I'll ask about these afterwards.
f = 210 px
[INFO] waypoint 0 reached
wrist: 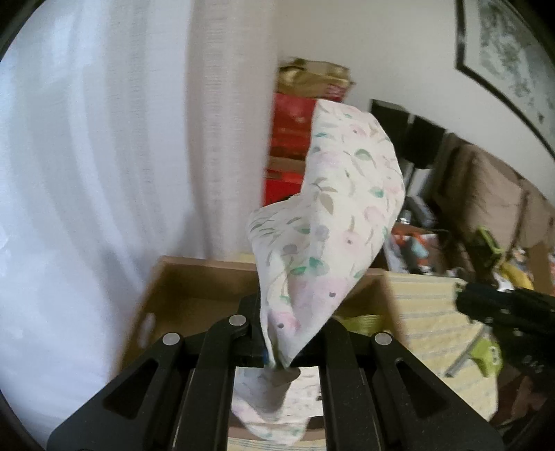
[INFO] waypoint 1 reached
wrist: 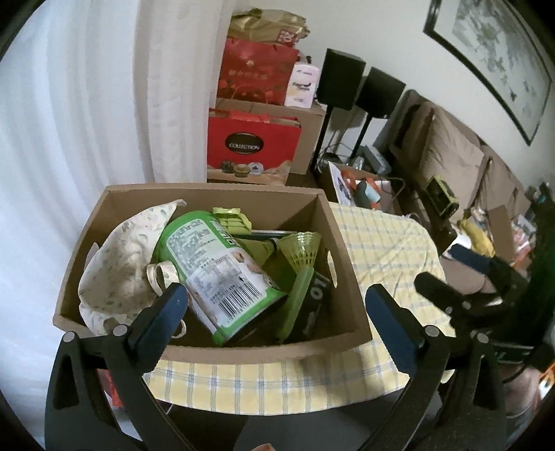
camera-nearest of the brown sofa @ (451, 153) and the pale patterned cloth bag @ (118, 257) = the pale patterned cloth bag
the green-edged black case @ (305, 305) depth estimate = 10 inches
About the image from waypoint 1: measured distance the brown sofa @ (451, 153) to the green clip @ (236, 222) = 44 inches
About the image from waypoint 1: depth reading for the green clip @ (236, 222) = 12 inches
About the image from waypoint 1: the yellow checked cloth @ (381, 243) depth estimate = 17 inches
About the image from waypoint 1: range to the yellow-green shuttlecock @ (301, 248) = 12 inches
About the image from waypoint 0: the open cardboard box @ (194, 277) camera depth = 13 inches
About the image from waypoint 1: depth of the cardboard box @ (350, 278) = 9 inches
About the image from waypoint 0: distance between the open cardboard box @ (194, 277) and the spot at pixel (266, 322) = 11 inches
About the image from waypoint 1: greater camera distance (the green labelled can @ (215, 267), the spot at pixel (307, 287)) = the spot at pixel (307, 287)
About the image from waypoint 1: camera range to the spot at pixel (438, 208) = 24 inches
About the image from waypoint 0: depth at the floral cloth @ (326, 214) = 3 inches
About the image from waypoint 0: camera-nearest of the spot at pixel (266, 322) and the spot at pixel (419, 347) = the spot at pixel (266, 322)
